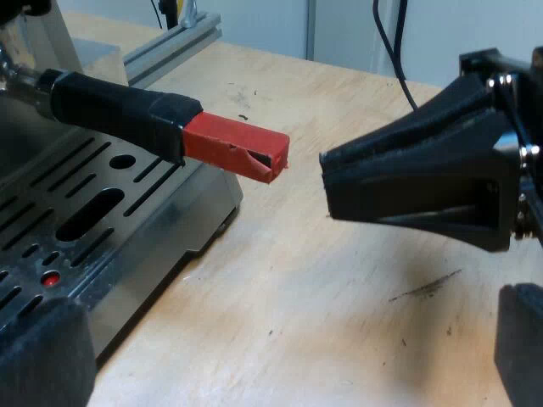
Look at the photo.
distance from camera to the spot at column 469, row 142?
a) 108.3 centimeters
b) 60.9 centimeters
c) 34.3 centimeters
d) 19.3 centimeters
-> d
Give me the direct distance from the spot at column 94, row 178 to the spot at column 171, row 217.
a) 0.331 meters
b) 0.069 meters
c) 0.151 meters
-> b
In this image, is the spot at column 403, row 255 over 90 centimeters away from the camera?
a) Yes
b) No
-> b
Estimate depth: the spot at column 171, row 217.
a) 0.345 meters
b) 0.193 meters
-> a
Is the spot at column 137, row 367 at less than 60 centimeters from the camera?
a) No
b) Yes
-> b
